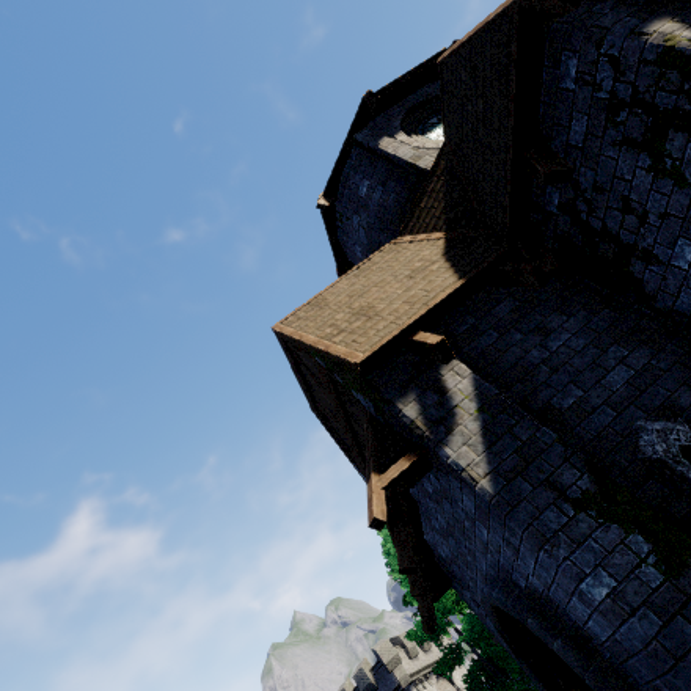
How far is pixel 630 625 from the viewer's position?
4.40 m

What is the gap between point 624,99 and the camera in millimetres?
4831

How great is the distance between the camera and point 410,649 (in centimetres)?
4410

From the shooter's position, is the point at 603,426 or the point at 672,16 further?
the point at 603,426

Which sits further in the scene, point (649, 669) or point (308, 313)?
point (308, 313)

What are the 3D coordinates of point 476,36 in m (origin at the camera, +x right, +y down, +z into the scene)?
(1.52, -3.61, 5.83)

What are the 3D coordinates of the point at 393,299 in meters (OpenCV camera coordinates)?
(0.67, -0.69, 7.36)

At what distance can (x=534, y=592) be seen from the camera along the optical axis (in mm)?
6081

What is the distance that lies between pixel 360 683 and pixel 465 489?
44946mm

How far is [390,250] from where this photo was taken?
973 centimetres

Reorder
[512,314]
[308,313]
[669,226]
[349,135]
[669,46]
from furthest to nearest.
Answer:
[349,135], [308,313], [512,314], [669,226], [669,46]

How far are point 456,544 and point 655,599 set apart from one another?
145 inches

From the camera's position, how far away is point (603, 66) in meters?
4.77

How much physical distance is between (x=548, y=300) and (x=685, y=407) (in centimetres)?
185

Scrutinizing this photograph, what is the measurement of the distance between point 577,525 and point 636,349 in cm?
230

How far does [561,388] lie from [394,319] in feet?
6.73

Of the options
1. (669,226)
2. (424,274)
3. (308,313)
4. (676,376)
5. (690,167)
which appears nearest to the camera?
(690,167)

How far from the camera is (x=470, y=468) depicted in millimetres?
5363

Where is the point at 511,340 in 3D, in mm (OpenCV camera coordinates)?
(2009, -94, 6442)

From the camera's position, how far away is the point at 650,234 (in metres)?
5.57

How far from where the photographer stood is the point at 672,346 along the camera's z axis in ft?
19.7

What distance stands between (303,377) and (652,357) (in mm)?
6038

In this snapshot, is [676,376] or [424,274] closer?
[676,376]
